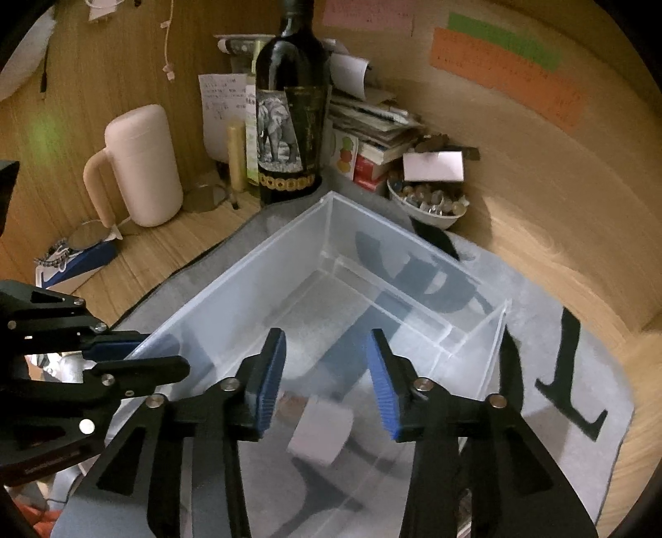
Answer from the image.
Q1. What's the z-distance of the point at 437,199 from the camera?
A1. 26.6 cm

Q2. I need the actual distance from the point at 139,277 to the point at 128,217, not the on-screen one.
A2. 13.2 cm

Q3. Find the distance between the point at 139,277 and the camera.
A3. 23.2 cm

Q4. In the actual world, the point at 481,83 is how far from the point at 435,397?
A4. 34.3 cm

